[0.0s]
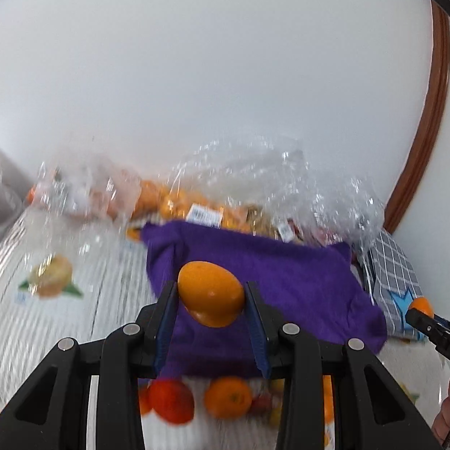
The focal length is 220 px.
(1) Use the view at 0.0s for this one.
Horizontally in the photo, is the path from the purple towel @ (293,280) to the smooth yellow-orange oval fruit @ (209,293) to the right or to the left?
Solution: left
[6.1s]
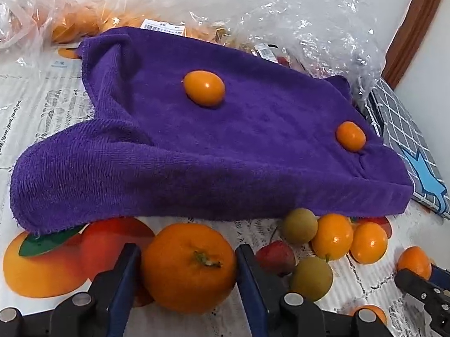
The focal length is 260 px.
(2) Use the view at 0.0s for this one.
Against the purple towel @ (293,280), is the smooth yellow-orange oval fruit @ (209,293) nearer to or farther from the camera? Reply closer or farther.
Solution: closer
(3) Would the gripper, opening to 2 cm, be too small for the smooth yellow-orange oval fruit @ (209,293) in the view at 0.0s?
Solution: yes
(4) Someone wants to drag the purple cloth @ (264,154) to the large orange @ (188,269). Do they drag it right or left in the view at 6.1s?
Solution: left
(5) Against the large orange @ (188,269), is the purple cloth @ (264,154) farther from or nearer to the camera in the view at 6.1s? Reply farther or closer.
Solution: farther
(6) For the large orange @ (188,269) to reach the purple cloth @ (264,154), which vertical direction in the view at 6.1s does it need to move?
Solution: up
